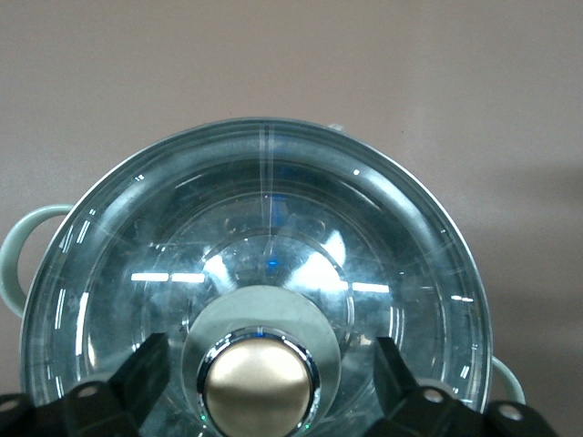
Advance the TCP 3 inches along its approach direction: would it remain short of the lid located at (233, 218)? True or false?
Answer:
False.
In this picture, the lid located at (233, 218) is left of the gripper or right?
Answer:
Left.
